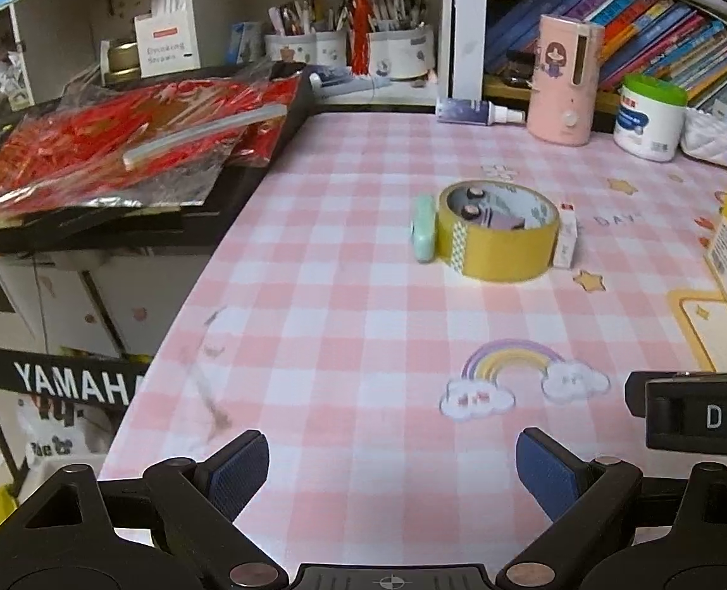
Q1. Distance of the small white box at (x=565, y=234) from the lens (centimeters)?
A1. About 32.6 centimeters from the camera.

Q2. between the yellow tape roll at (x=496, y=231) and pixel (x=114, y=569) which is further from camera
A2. Looks like the yellow tape roll at (x=496, y=231).

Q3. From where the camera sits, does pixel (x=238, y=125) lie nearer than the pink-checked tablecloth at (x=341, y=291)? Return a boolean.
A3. False

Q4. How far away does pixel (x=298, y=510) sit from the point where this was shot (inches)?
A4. Roughly 8.1 inches from the viewpoint.

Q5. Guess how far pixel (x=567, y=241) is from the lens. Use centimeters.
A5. 32.6 centimeters or so.

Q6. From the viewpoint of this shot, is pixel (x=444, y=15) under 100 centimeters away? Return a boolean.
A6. True

